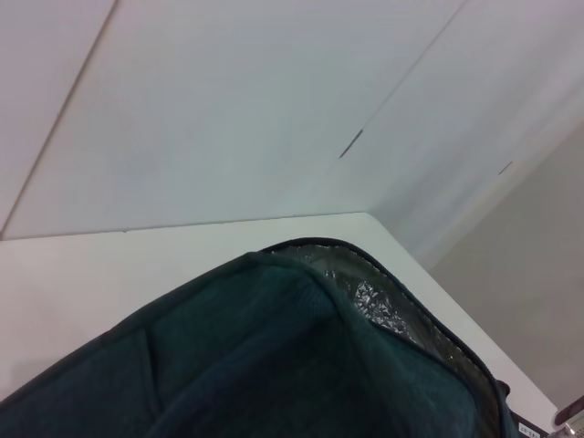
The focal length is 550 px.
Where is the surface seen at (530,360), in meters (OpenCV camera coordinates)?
(0.732, 0.419, 1.684)

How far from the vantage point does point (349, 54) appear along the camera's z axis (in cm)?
51.3

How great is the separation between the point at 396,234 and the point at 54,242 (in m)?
0.82

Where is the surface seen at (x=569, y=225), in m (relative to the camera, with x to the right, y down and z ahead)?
(0.799, 0.012, 1.584)

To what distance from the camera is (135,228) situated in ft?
1.68

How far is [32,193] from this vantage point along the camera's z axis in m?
0.40

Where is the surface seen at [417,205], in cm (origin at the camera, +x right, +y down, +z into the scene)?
(25.5, -3.1, 108.4)

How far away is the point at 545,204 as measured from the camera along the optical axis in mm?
1612

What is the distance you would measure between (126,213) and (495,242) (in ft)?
4.71

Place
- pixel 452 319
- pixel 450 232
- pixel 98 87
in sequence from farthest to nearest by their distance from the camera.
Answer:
1. pixel 450 232
2. pixel 452 319
3. pixel 98 87

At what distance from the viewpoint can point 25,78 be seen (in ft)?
1.05

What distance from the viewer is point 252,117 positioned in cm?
49.3

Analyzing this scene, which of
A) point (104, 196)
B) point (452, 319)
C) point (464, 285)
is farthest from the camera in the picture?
point (464, 285)

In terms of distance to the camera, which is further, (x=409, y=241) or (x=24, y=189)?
(x=409, y=241)

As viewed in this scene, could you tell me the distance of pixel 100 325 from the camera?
41.2cm

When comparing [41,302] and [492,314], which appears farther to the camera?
[492,314]

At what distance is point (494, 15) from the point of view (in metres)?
0.64

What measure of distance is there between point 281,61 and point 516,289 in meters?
1.44

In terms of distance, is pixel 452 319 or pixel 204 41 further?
pixel 452 319

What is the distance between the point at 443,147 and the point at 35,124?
689 millimetres

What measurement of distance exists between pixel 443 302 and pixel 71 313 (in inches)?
22.70

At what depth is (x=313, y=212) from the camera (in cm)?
76.2

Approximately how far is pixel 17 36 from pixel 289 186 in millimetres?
386
